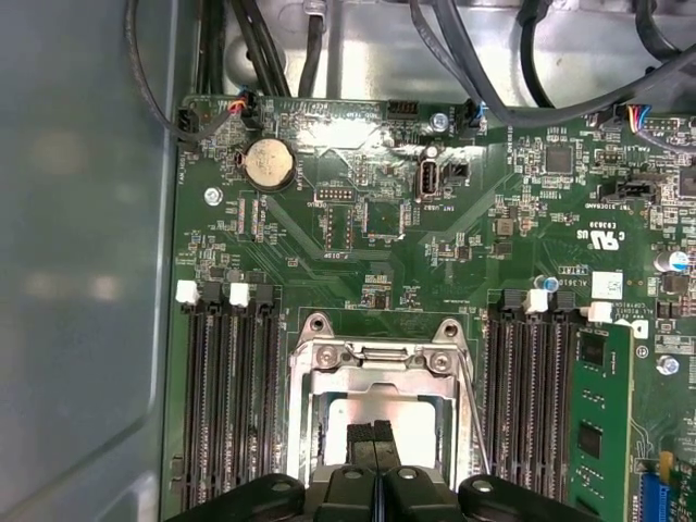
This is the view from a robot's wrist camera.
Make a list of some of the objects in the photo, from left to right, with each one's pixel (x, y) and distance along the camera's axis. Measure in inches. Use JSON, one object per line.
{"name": "black cable", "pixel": [129, 21], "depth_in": 5.6}
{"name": "black cable", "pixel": [201, 85], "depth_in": 7.7}
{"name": "metal screw", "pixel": [213, 197], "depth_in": 7.1}
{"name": "black cable", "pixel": [218, 49], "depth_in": 7.8}
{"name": "black cable", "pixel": [256, 54], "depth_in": 7.6}
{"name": "black cable", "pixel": [260, 27], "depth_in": 7.6}
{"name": "black cable", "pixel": [306, 87], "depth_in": 7.7}
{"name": "metal screw", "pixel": [326, 357], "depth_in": 6.9}
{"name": "black cable", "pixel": [421, 25], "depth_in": 5.1}
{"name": "metal screw", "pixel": [439, 122], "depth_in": 7.2}
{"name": "metal screw", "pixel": [439, 361], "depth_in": 6.9}
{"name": "black cable", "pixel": [459, 42], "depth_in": 5.3}
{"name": "metal screw", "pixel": [483, 486], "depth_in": 4.1}
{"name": "black cable", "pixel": [530, 74], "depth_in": 7.4}
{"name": "green motherboard", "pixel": [563, 258], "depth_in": 7.2}
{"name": "black cable", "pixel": [650, 36], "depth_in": 6.8}
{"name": "metal screw", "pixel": [667, 364], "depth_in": 7.0}

